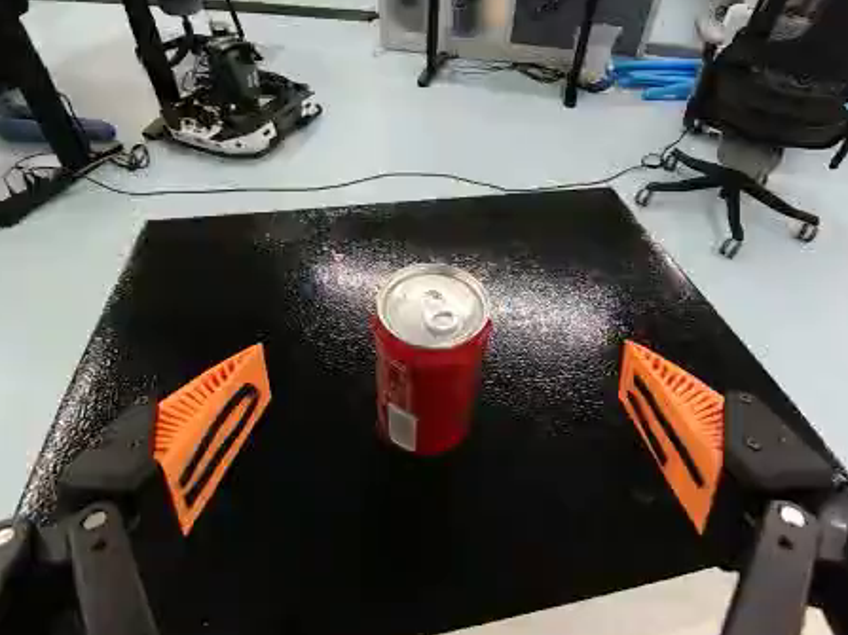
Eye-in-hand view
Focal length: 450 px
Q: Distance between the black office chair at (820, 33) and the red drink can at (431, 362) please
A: Around 172.7 centimeters.
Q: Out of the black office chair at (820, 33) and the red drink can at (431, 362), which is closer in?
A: Closer: the red drink can
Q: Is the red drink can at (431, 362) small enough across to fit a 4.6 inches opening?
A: Yes
